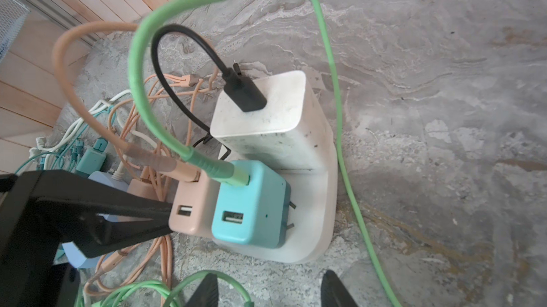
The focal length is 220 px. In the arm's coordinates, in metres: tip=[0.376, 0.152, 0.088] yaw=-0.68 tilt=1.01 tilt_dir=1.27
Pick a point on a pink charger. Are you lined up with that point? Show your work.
Pink charger: pixel (191, 204)
Where the gripper would land, going straight down: (317, 277)
Error right in the picture ≈ -0.043 m
Error up in the picture ≈ 0.036 m
Picture right, in the arm's axes = (cos(yaw), sin(yaw)) = (cos(-0.68), sin(-0.68)) = (0.778, -0.629)
Picture up, in the arm's axes = (-sin(yaw), cos(yaw)) = (0.629, 0.778)
Move = error right × picture right + error up × picture up = -0.043 × (0.778, -0.629) + 0.036 × (0.629, 0.778) = (-0.011, 0.055) m
New position = tip + move = (0.376, 0.152) + (-0.011, 0.055) = (0.365, 0.207) m
Length of the move = √((-0.011)² + 0.055²) = 0.056 m
Lined up (within 0.02 m)? 0.056 ≥ 0.02, so no
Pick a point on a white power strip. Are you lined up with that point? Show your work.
White power strip: pixel (309, 235)
Where the gripper would land, going straight down: (317, 277)
Error right in the picture ≈ 0.009 m, after correcting for the viewing angle (in raw pixels, the point is left of the landing spot)
Error up in the picture ≈ 0.023 m
Picture right, in the arm's axes = (cos(yaw), sin(yaw)) = (cos(-0.68), sin(-0.68)) = (0.778, -0.629)
Picture up, in the arm's axes = (-sin(yaw), cos(yaw)) = (0.629, 0.778)
Move = error right × picture right + error up × picture up = 0.009 × (0.778, -0.629) + 0.023 × (0.629, 0.778) = (0.021, 0.012) m
New position = tip + move = (0.376, 0.152) + (0.021, 0.012) = (0.397, 0.164) m
Length of the move = √(0.021² + 0.012²) = 0.024 m
Lined up (within 0.02 m)? 0.024 ≥ 0.02, so no
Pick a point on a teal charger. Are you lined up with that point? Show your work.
Teal charger: pixel (251, 204)
Where the gripper would land, going straight down: (317, 277)
Error right in the picture ≈ -0.005 m
Error up in the picture ≈ 0.032 m
Picture right, in the arm's axes = (cos(yaw), sin(yaw)) = (cos(-0.68), sin(-0.68)) = (0.778, -0.629)
Picture up, in the arm's axes = (-sin(yaw), cos(yaw)) = (0.629, 0.778)
Move = error right × picture right + error up × picture up = -0.005 × (0.778, -0.629) + 0.032 × (0.629, 0.778) = (0.016, 0.028) m
New position = tip + move = (0.376, 0.152) + (0.016, 0.028) = (0.392, 0.180) m
Length of the move = √(0.016² + 0.028²) = 0.032 m
Lined up (within 0.02 m)? 0.032 ≥ 0.02, so no
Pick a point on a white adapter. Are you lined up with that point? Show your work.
White adapter: pixel (283, 105)
Where the gripper would land, going straight down: (317, 277)
Error right in the picture ≈ 0.019 m, after correcting for the viewing angle (in raw pixels, the point is left of the landing spot)
Error up in the picture ≈ 0.071 m
Picture right, in the arm's axes = (cos(yaw), sin(yaw)) = (cos(-0.68), sin(-0.68)) = (0.778, -0.629)
Picture up, in the arm's axes = (-sin(yaw), cos(yaw)) = (0.629, 0.778)
Move = error right × picture right + error up × picture up = 0.019 × (0.778, -0.629) + 0.071 × (0.629, 0.778) = (0.059, 0.043) m
New position = tip + move = (0.376, 0.152) + (0.059, 0.043) = (0.435, 0.195) m
Length of the move = √(0.059² + 0.043²) = 0.073 m
Lined up (within 0.02 m)? 0.073 ≥ 0.02, so no
